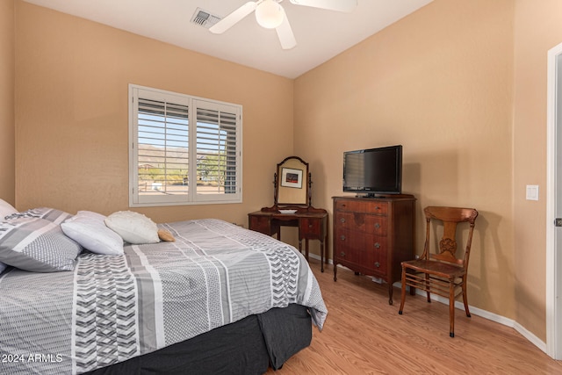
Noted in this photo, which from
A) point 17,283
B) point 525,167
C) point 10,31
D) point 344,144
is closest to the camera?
point 17,283

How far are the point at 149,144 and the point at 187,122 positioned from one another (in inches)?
23.5

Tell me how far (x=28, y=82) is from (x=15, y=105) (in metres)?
0.28

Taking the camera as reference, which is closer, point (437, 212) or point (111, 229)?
point (111, 229)

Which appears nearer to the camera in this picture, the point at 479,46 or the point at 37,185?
the point at 479,46

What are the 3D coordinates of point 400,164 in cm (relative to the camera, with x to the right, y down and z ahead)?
(123, -24, 278)

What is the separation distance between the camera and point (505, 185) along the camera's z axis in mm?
2283

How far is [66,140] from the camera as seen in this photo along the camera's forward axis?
9.85ft

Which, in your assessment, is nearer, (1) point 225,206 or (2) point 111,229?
(2) point 111,229

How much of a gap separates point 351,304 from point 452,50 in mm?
2691

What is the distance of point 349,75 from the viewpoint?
148 inches

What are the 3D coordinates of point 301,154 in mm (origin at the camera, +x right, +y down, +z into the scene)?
(356, -575, 4645)

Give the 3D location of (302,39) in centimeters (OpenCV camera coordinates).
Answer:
(28, -191, 347)

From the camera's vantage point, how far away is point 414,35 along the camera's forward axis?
2.97 m

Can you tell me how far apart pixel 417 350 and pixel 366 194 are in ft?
5.74

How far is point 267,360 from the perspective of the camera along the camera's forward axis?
5.40 ft

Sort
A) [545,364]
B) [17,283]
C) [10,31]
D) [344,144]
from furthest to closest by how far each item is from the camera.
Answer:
[344,144] > [10,31] > [545,364] > [17,283]

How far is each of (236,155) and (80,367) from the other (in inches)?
130

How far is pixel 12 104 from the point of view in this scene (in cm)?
271

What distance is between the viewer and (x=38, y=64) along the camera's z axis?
2.87 meters

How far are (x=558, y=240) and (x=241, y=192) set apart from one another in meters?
3.47

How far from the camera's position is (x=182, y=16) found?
302 centimetres

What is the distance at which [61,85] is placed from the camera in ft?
9.74
